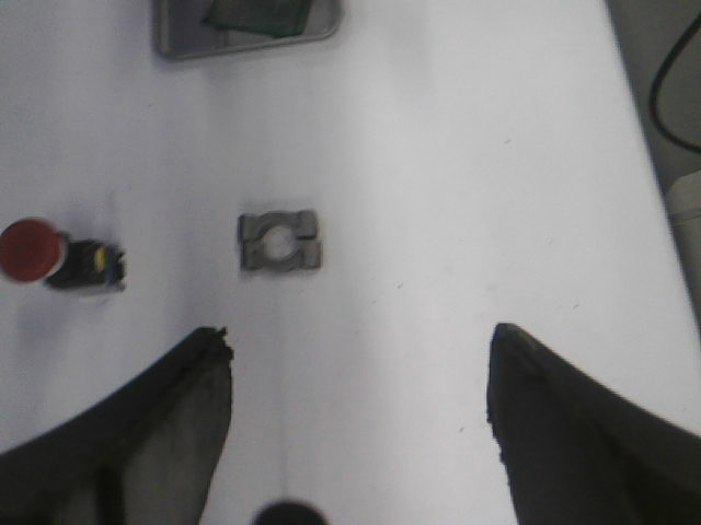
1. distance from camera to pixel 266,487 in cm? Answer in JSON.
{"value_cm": 32.3}
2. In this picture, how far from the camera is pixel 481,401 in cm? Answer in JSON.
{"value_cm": 31.7}
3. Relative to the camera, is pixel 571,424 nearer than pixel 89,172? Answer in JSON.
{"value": true}
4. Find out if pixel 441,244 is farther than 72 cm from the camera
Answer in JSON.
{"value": false}
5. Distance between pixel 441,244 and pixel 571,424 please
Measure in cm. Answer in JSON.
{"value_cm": 26.7}
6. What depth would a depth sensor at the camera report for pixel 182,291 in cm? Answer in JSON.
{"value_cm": 36.1}
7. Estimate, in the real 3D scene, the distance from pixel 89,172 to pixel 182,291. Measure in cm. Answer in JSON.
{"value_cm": 12.0}
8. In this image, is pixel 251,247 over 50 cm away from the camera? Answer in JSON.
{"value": false}
